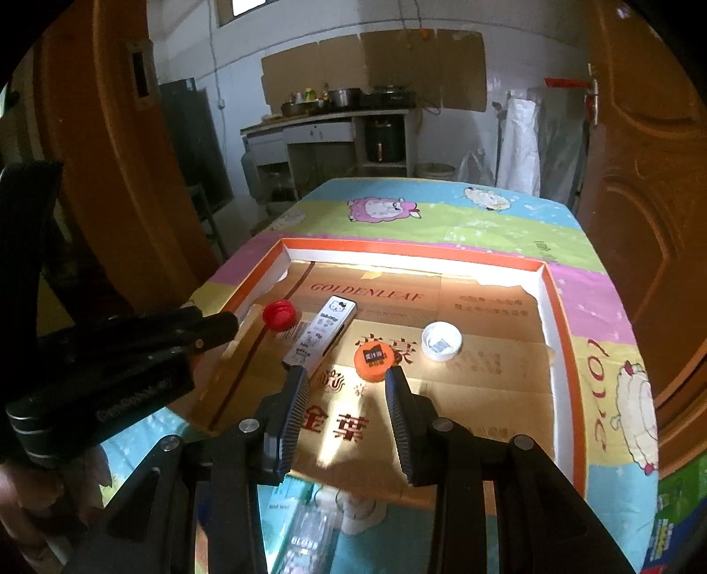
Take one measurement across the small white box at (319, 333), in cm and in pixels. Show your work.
Real size ≈ 2.6 cm
Opposite edges: (308, 325), (333, 344)
Size in pixels = √((333 − 308)² + (344 − 325)²) = 31 px
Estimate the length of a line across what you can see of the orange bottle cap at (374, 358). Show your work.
Real size ≈ 3.1 cm
Opposite edges: (361, 378), (384, 343)
Size in pixels = √((384 − 361)² + (378 − 343)²) = 42 px
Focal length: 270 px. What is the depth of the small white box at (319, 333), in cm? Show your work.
Distance = focal length × real size / size in pixels = 270 × 2.6 / 31 = 22.6 cm
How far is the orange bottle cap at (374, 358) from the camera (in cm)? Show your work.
Distance = focal length × real size / size in pixels = 270 × 3.1 / 42 = 19.9 cm
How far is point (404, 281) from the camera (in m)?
0.276
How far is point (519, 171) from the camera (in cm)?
104.9
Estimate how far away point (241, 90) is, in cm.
181.9
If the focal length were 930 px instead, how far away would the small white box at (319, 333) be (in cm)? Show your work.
Distance = focal length × real size / size in pixels = 930 × 2.6 / 31 = 78.0 cm
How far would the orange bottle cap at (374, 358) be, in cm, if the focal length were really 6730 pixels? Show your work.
Distance = focal length × real size / size in pixels = 6730 × 3.1 / 42 = 496.7 cm
